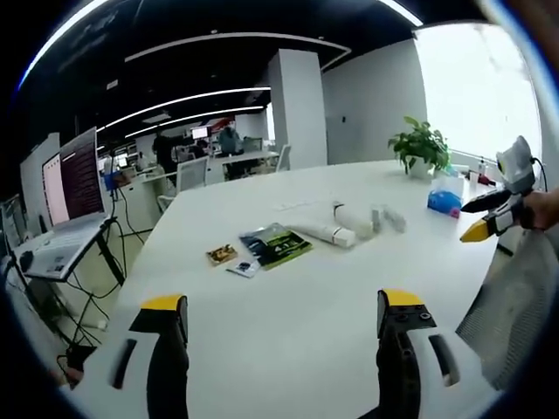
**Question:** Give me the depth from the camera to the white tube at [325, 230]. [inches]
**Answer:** roughly 16.0 in

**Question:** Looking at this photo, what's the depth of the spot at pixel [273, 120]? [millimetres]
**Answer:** roughly 3211 mm

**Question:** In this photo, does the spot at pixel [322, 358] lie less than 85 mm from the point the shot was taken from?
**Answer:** no

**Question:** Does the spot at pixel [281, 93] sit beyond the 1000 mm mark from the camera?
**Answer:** yes

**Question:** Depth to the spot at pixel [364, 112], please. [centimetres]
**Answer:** roughly 270.6 cm

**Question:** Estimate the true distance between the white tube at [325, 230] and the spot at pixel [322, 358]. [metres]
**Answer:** roughly 0.279 m

